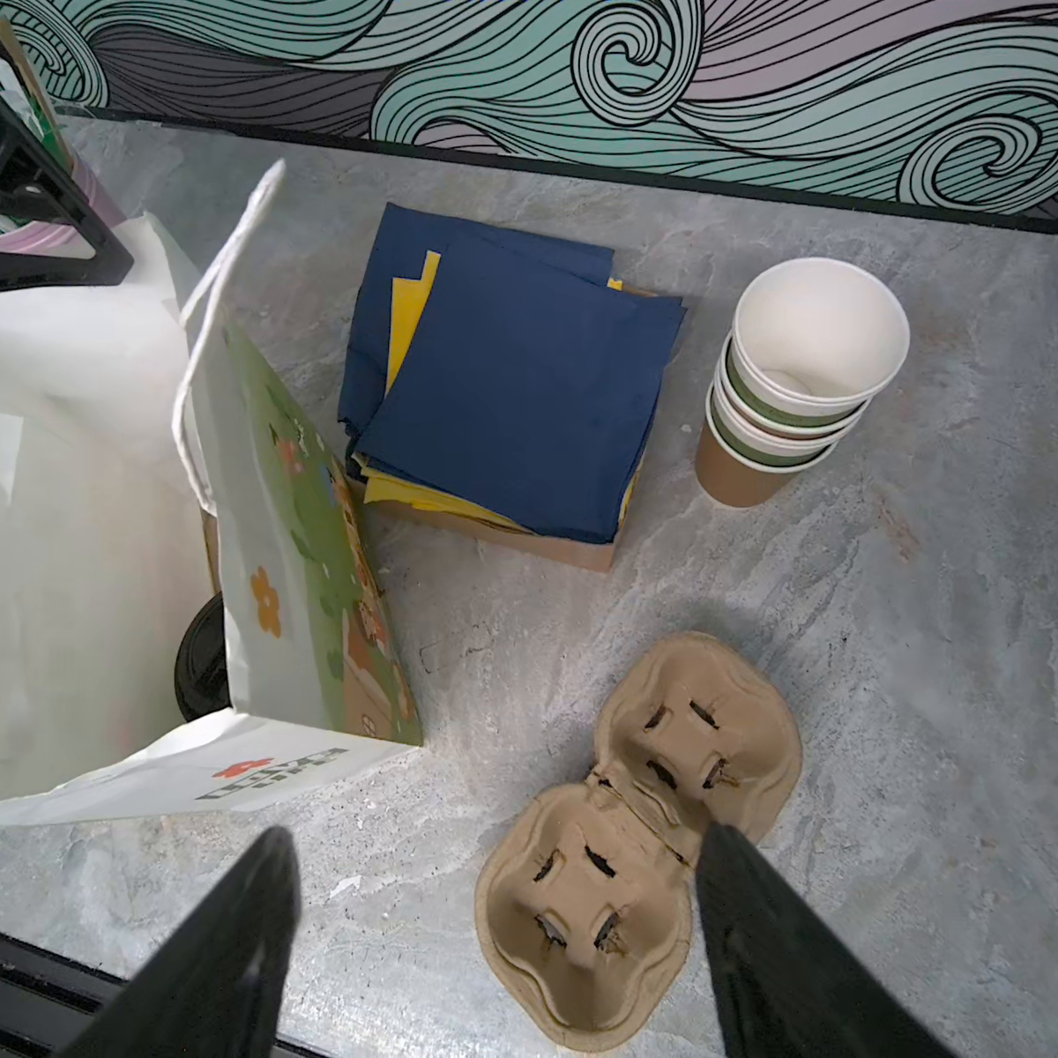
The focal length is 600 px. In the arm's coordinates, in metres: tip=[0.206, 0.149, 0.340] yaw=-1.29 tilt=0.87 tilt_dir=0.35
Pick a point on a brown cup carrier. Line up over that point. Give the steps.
Brown cup carrier: at (585, 909)
Spot straight below the gripper: (524, 810)
Error right in the image: about 0.033 m
Error up in the image: about -0.051 m
Image right, in the arm's axes = (cos(yaw), sin(yaw)) = (cos(-1.29), sin(-1.29)) = (0.277, -0.961)
Image up, in the arm's axes = (-sin(yaw), cos(yaw)) = (0.961, 0.277)
Move = error right * image right + error up * image up = 0.033 * (0.277, -0.961) + (-0.051) * (0.961, 0.277) = (-0.040, -0.046) m
Target = tip + move = (0.206, 0.149) + (-0.040, -0.046) = (0.166, 0.103) m
Distance to move = sqrt((-0.040)^2 + (-0.046)^2) = 0.061 m
Lined up before the move (within 0.02 m)? 0.061 >= 0.02, so no
